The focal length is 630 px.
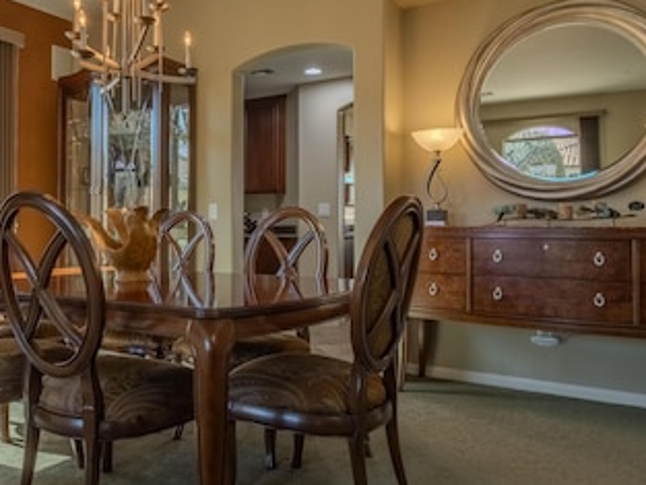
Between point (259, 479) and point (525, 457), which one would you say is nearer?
point (259, 479)

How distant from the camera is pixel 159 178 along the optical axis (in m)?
4.53

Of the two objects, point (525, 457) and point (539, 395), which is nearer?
point (525, 457)

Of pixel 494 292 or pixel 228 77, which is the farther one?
pixel 228 77

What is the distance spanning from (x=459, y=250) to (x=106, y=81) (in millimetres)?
2046

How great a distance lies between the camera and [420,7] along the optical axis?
13.7ft

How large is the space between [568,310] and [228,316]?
2178mm

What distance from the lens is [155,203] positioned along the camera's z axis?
4562mm

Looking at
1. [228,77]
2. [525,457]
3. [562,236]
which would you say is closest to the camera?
[525,457]

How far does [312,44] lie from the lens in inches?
165

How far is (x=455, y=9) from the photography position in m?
4.09

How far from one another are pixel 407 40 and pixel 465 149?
0.85m

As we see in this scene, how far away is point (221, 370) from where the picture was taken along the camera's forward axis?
1.62 meters

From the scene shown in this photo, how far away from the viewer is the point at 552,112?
3811 millimetres

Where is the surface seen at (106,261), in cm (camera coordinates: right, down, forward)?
(-86, 7, 236)

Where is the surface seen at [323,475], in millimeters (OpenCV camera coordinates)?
(-13, 880, 2400)

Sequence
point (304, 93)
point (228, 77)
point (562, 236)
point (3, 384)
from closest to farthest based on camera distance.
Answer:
point (3, 384), point (562, 236), point (228, 77), point (304, 93)

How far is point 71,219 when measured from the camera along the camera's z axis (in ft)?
5.12

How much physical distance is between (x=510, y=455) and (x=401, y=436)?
0.45 metres

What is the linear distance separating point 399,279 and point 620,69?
2388 mm

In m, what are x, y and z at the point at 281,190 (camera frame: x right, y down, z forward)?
(-0.47, -0.55, 6.67)

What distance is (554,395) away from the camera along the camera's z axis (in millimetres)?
3781

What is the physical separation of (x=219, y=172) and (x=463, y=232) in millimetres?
1895
